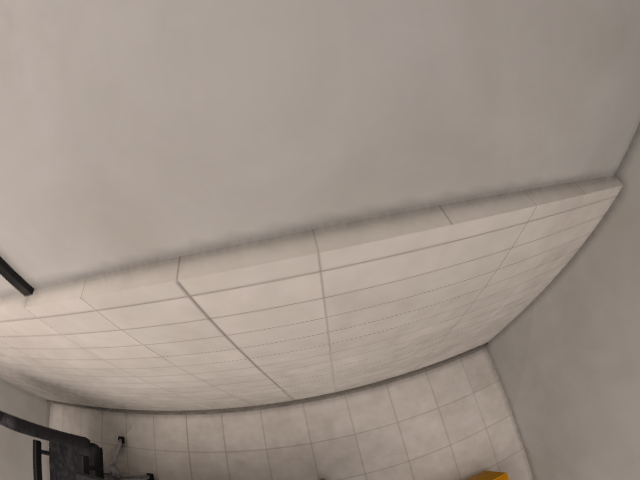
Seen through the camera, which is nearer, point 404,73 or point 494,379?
point 404,73

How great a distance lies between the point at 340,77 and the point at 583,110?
632 mm

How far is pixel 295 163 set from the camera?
422mm

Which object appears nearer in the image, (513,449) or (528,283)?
(528,283)

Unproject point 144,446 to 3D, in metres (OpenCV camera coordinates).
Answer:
(-1.345, 1.583, 1.406)

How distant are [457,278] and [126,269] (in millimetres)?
850

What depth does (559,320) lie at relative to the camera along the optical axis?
1.045 m

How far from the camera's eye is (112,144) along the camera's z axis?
31.5 cm

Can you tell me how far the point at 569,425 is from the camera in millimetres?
854

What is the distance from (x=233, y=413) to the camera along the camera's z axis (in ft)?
5.377

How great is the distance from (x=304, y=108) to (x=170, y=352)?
2.609 feet

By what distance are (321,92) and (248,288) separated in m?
0.391

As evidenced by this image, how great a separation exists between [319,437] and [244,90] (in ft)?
6.315

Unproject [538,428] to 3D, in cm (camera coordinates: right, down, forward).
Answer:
(143.0, 123.4, 111.1)

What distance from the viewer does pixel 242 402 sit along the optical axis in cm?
148.7

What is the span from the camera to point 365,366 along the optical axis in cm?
125.1

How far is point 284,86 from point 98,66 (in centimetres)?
26.0

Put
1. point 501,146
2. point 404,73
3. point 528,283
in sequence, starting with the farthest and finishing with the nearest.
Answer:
1. point 528,283
2. point 501,146
3. point 404,73

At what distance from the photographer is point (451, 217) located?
539 millimetres

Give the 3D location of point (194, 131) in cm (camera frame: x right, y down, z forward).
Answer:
(-17.6, -15.3, 34.3)

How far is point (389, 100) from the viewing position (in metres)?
0.367

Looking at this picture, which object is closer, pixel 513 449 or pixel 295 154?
pixel 295 154

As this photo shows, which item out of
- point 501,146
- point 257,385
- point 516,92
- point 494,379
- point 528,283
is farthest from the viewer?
point 494,379
